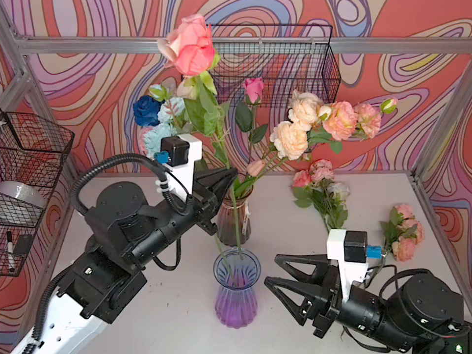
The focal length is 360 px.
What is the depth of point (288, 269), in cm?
54.3
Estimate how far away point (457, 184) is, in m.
1.09
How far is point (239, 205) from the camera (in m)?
0.93
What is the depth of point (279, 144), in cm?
73.1
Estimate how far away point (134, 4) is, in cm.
87.3
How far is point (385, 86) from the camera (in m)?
1.05
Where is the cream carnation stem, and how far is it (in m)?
(289, 139), 0.716 m
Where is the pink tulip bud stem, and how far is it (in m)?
(253, 168), 0.832 m
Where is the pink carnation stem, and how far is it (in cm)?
(344, 122), 70.6 cm
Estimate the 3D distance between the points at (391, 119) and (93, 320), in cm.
105.6
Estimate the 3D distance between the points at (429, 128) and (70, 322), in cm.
117.4
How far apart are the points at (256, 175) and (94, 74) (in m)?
0.55
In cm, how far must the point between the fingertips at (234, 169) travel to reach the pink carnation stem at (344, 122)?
28.0
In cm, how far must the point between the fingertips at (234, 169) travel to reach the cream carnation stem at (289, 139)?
20.2
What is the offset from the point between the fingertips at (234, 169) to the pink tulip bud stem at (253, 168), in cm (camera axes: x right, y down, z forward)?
4.7, -3.1, 26.7
